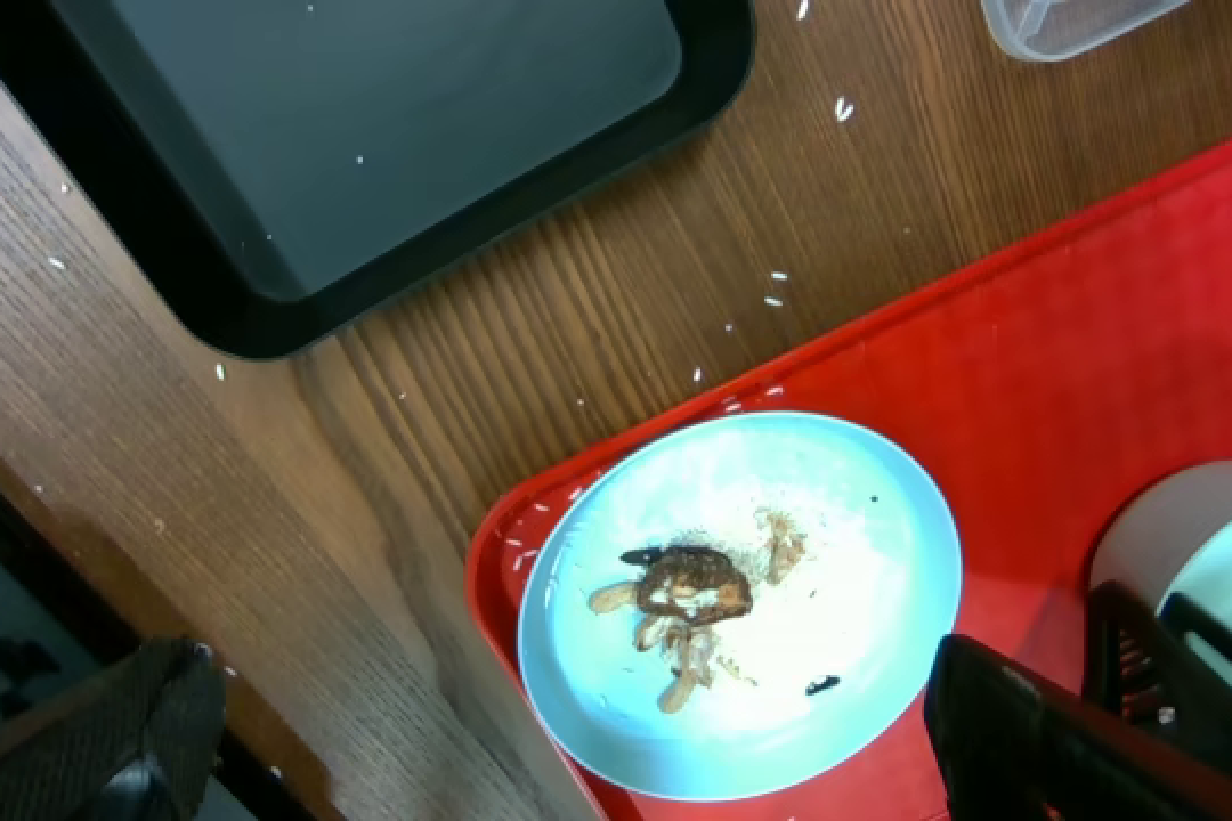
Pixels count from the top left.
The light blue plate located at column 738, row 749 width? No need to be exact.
roughly 18 cm

